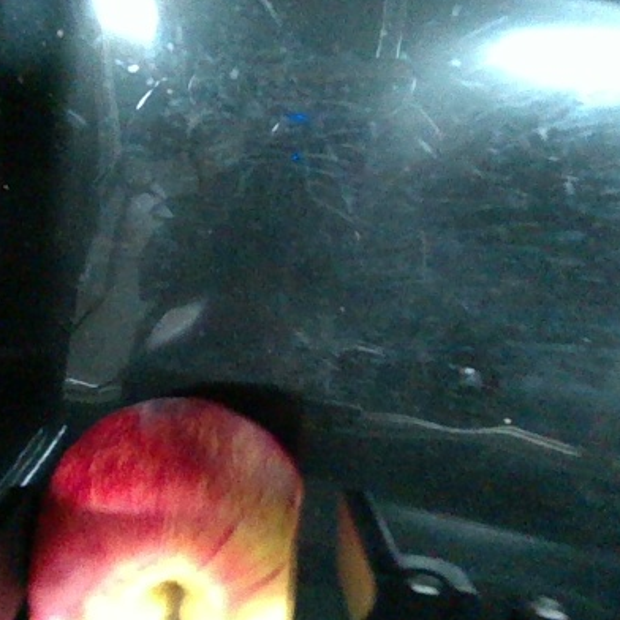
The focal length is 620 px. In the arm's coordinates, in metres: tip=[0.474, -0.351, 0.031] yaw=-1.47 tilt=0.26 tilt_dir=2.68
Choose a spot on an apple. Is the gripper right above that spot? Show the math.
Apple: at (166, 538)
Going straight down, the gripper lands at: (188, 531)
Gap right in the image ≈ 0.002 m
Gap up in the image ≈ 0.019 m
Image right, in the arm's axes = (cos(yaw), sin(yaw)) = (cos(-1.47), sin(-1.47)) = (0.101, -0.995)
Image up, in the arm's axes = (-sin(yaw), cos(yaw)) = (0.995, 0.101)
Move = gap right × image right + gap up × image up = 0.002 × (0.101, -0.995) + 0.019 × (0.995, 0.101) = (0.019, 0.000) m
New position = tip + move = (0.474, -0.351) + (0.019, 0.000) = (0.493, -0.351) m
Length of the move = √(0.019² + 0.000²) = 0.019 m
Lined up (within 0.02 m)? 0.019 < 0.02, so yes
